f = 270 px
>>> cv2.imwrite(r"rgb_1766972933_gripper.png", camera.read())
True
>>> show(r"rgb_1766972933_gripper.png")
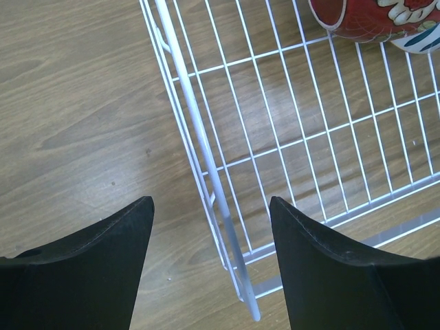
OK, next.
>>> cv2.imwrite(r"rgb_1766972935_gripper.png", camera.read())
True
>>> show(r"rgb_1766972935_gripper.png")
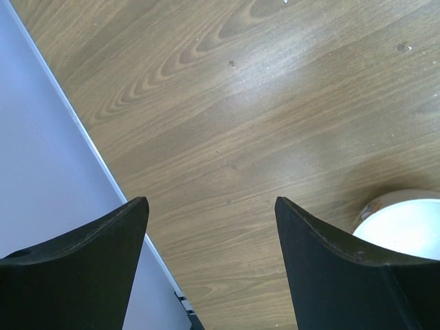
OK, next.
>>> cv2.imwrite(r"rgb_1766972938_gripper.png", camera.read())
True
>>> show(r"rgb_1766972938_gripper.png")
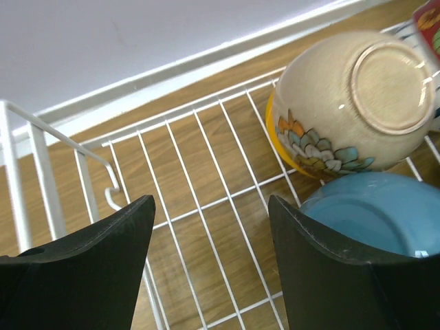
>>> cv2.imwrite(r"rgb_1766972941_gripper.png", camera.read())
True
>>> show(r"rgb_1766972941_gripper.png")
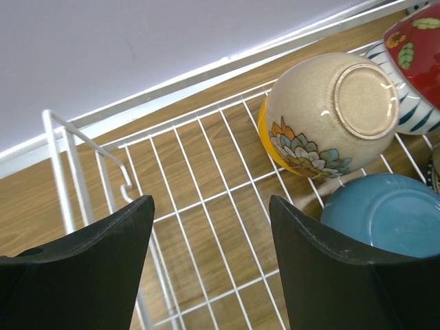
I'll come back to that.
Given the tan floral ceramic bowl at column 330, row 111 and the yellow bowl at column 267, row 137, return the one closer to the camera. The tan floral ceramic bowl
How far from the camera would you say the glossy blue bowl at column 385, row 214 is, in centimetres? 21.3 cm
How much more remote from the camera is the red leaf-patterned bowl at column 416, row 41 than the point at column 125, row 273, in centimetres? 12.4 cm
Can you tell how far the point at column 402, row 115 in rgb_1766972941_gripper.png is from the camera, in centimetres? 25.2 cm
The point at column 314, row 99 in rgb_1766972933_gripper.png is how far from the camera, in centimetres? 30.2 cm
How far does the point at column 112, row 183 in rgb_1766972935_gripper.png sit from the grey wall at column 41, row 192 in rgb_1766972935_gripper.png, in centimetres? 9.4 cm
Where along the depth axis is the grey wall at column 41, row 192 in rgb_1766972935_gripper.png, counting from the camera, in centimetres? 33.2 cm
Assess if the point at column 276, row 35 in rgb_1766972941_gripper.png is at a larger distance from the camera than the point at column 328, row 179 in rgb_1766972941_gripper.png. Yes
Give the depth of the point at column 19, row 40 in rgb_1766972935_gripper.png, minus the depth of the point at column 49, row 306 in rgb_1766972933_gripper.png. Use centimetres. 28.9 cm
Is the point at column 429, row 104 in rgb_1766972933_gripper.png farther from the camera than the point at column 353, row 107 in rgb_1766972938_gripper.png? Yes
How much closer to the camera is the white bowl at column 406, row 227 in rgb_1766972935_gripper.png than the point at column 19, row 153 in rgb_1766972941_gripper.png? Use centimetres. 6.1 cm
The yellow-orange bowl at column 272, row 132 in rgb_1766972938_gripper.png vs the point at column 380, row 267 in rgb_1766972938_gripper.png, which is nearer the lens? The point at column 380, row 267 in rgb_1766972938_gripper.png
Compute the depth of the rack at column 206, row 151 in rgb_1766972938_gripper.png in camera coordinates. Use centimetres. 28.3 cm
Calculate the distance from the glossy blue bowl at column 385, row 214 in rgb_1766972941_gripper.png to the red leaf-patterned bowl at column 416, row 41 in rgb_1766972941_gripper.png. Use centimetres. 15.2 cm
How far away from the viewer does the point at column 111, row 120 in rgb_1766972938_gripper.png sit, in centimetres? 29.4 cm
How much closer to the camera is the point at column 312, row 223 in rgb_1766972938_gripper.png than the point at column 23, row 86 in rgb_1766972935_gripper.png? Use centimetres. 25.0 cm
